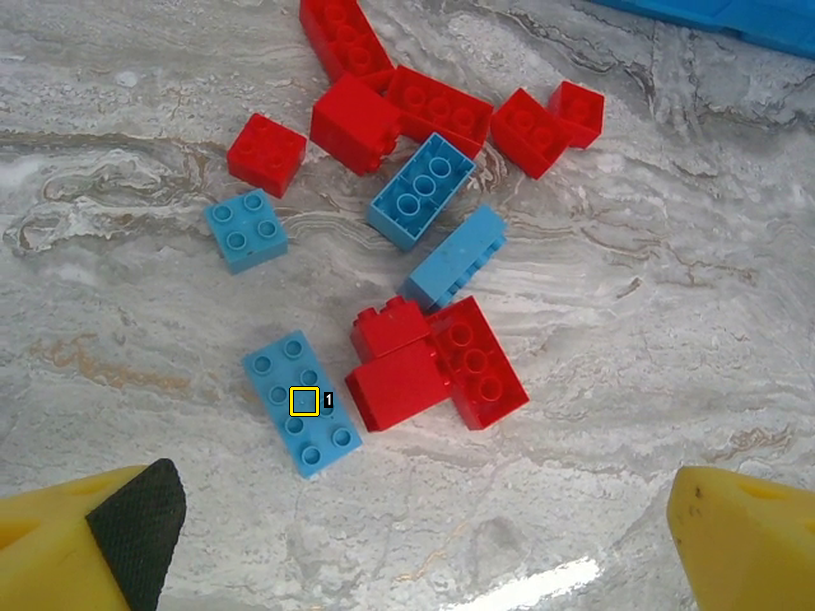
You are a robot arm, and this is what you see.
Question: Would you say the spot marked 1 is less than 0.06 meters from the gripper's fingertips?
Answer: No

